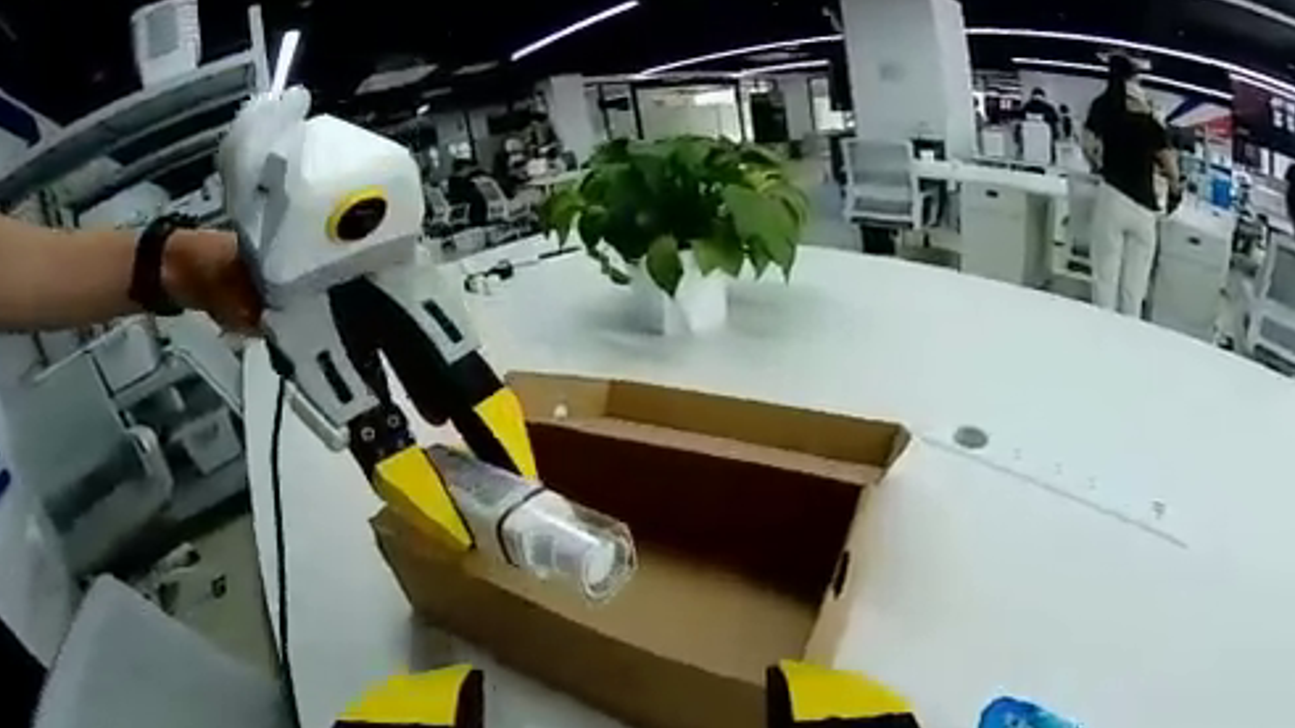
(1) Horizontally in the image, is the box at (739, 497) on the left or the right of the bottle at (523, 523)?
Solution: right
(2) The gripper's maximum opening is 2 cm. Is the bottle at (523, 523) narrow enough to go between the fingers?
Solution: No
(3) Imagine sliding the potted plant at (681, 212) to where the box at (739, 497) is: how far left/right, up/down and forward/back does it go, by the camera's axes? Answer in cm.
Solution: right by 0.4 / down by 32.0 / back by 29.4
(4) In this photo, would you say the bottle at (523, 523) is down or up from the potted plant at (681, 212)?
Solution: down
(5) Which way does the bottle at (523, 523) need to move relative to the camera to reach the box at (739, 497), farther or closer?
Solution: farther
